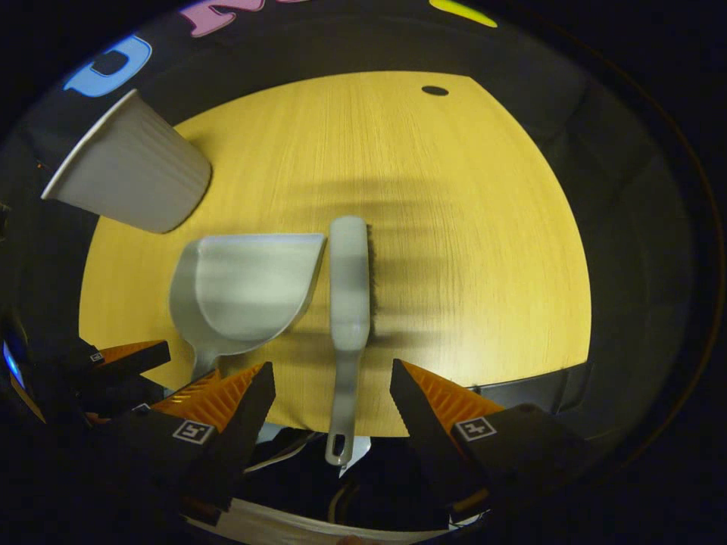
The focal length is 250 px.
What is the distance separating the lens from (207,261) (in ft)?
0.745

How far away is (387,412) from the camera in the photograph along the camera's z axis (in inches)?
7.49

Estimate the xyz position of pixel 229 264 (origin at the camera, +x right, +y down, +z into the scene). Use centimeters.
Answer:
(-13.3, -1.2, 22.7)

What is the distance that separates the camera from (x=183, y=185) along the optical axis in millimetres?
207

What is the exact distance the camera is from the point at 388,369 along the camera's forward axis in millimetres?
199

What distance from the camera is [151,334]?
0.218m

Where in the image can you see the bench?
(483, 226)

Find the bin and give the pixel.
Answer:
[131,177]

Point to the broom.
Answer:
(348, 288)

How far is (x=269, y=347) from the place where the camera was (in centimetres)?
20.8

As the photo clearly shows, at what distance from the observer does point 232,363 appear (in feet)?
0.676

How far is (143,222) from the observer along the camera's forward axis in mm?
197
